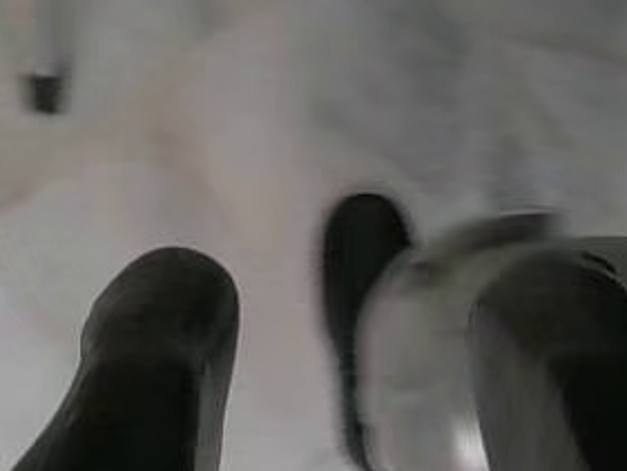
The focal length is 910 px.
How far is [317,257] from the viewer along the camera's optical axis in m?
0.598

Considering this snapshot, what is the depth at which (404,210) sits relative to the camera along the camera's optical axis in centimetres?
60.0

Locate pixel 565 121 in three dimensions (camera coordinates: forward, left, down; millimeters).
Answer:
(605, -166, -75)

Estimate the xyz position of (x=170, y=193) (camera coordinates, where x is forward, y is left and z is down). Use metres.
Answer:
(0.591, 0.093, -0.027)

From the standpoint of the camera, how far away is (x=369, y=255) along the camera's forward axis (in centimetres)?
58.7

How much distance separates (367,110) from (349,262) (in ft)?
0.328

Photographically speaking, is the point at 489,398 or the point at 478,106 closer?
the point at 489,398

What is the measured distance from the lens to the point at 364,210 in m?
0.592

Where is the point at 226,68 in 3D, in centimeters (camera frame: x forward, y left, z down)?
(59.1, 5.6, -10.8)

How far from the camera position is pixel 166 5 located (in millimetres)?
587

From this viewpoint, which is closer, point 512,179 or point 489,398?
point 489,398

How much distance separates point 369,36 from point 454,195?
11.7cm

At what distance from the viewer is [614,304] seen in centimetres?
8.6

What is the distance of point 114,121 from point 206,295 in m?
0.513

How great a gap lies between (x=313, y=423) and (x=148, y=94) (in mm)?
240

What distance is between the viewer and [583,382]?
0.073 meters

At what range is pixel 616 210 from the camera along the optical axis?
608mm

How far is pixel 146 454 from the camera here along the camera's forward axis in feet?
0.212

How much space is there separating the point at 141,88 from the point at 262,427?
9.26 inches

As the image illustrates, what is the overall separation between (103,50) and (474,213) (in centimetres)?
26.2
